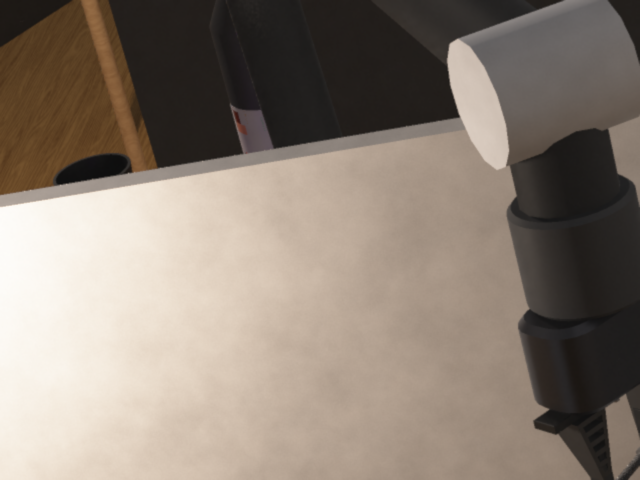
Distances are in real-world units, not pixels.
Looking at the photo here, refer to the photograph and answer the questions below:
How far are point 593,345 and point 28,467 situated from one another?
48.4cm

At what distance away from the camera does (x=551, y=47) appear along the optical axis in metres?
1.106

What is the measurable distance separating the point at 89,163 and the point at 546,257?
1021 millimetres

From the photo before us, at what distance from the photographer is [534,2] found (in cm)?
237.2

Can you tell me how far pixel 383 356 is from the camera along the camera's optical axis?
54.98 inches

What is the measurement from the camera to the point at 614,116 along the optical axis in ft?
3.699

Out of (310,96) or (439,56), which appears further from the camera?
(310,96)

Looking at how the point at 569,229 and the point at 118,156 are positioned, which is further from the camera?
the point at 118,156

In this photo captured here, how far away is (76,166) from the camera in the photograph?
2097 millimetres

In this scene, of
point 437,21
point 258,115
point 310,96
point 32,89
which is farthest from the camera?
point 32,89

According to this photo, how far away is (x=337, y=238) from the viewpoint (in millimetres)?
1358

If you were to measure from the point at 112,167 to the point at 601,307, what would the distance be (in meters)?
1.020

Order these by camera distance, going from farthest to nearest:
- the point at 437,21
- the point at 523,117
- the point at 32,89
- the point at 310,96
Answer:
the point at 32,89 > the point at 310,96 > the point at 437,21 > the point at 523,117

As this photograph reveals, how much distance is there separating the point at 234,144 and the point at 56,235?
3.686 feet

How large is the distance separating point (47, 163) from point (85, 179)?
200.1cm

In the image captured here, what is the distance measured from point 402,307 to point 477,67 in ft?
0.991

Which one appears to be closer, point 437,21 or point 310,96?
point 437,21

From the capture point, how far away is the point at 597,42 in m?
1.110

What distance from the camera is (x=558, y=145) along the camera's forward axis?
3.690 ft

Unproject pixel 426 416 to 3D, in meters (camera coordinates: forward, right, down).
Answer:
(1.415, 0.072, 0.120)

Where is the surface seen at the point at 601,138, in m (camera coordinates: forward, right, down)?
(1.136, 0.153, -0.055)

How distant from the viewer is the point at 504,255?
4.434ft

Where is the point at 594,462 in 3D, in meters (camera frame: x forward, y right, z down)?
(1.202, 0.158, 0.128)
